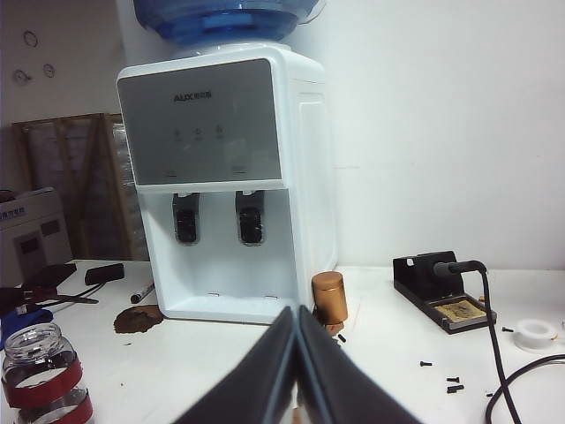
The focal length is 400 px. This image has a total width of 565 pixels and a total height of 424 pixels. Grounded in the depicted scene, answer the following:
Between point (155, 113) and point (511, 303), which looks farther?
point (511, 303)

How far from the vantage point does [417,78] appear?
0.689 m

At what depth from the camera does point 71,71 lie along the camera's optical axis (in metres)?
2.848

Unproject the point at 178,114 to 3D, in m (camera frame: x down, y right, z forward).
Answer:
(-0.130, -0.146, 0.540)

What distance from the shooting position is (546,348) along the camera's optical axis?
1.596 feet

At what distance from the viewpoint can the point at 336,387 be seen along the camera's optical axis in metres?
0.066

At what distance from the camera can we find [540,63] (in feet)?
2.071

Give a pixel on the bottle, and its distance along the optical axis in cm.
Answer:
(47, 375), 36.6 cm

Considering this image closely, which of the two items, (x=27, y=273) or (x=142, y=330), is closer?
(x=142, y=330)

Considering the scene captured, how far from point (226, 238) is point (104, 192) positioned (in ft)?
6.558

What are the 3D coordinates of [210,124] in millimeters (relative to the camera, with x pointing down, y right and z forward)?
(-115, -102, 530)

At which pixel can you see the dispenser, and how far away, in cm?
[222, 177], 54.6 cm

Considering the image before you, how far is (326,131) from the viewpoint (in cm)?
70.0

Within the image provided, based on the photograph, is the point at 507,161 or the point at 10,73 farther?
the point at 10,73

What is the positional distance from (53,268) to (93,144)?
1519 millimetres

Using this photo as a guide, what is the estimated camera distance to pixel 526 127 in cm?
66.0

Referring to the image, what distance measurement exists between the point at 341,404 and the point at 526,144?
73.1cm

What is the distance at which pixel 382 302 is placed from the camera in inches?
25.18

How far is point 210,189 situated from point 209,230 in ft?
0.300
